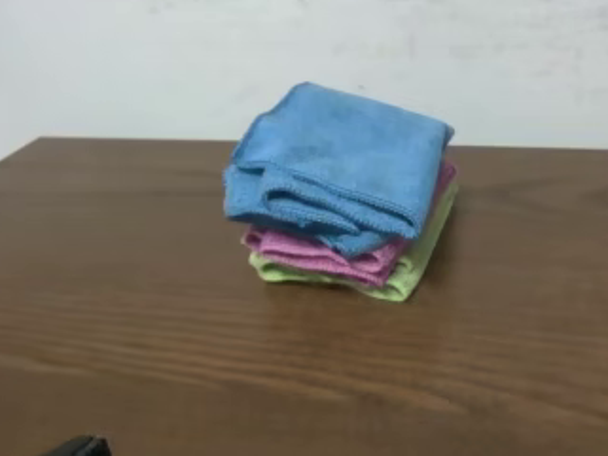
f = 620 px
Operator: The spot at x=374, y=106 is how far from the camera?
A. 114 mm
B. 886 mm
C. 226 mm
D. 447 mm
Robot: D
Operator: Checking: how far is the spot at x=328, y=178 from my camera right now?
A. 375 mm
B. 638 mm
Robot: A
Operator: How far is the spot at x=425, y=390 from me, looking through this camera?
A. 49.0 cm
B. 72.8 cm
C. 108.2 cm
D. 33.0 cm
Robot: D
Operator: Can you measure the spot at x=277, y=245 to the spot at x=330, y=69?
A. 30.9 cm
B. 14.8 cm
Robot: A
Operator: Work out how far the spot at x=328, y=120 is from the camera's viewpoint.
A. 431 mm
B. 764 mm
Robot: A
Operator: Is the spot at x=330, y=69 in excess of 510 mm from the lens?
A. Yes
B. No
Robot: A
